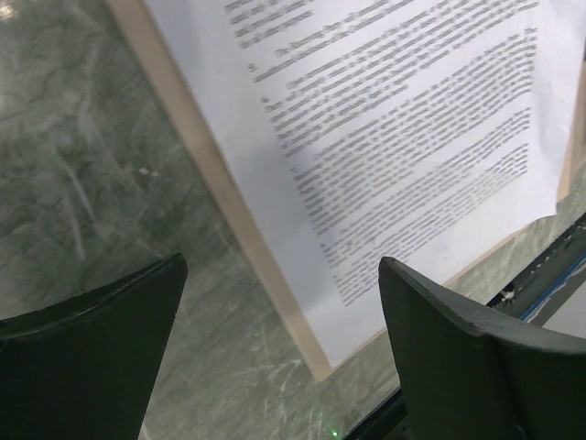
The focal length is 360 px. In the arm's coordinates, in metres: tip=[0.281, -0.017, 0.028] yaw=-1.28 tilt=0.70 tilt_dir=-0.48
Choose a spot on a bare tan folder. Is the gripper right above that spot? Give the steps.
Bare tan folder: pixel (133, 17)
Spot straight below the gripper: (253, 242)
Offset right in the picture ~ -0.041 m
Offset up in the picture ~ 0.090 m
Picture right, in the arm's axes = (cos(yaw), sin(yaw)) = (cos(-1.28), sin(-1.28)) = (0.287, -0.958)
Picture up, in the arm's axes = (-sin(yaw), cos(yaw)) = (0.958, 0.287)
Move = offset right * picture right + offset up * picture up = -0.041 * (0.287, -0.958) + 0.090 * (0.958, 0.287) = (0.074, 0.065) m
Goal = tip + move = (0.281, -0.017) + (0.074, 0.065) = (0.355, 0.048) m
Distance to move = sqrt(0.074**2 + 0.065**2) = 0.098 m
Lined up (within 0.02 m)? 0.098 >= 0.02, so no
